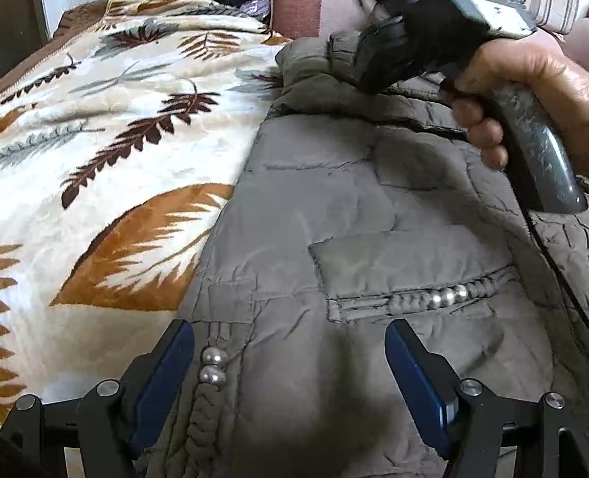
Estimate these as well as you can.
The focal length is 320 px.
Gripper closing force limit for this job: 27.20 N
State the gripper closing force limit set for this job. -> 27.20 N
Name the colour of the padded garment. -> Grey
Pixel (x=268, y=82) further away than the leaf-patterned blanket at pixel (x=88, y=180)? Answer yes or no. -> Yes
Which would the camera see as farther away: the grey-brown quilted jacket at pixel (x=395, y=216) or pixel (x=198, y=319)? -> grey-brown quilted jacket at pixel (x=395, y=216)
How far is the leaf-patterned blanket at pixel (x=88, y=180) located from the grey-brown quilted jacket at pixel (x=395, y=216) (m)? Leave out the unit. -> 0.251
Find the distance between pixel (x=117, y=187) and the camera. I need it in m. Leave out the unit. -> 0.229
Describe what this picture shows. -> A grey padded garment lies on a leaf-patterned fabric, with black gripper fingers at the bottom and a hand holding a black device at the upper right.
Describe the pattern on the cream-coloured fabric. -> Brown, orange and grey leaves
